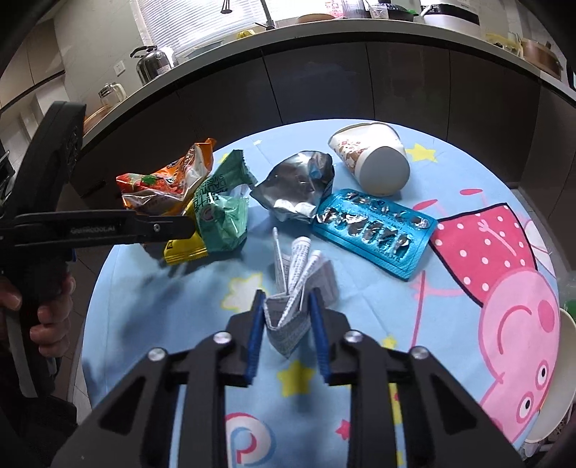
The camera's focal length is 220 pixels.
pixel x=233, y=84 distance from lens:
59.3 cm
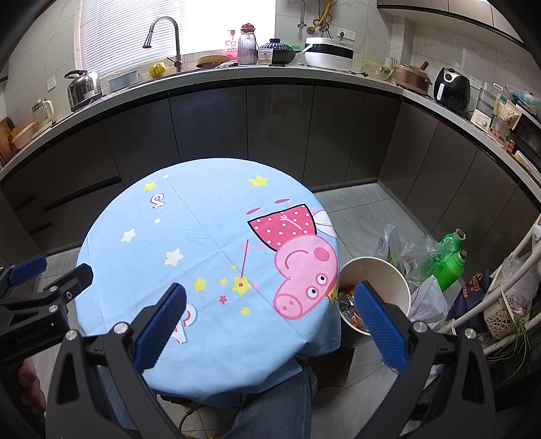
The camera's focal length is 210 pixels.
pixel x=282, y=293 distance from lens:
29.3 cm
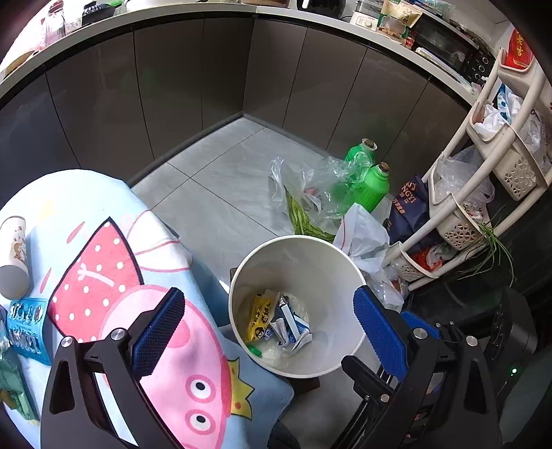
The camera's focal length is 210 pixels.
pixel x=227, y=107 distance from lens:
109.4 cm
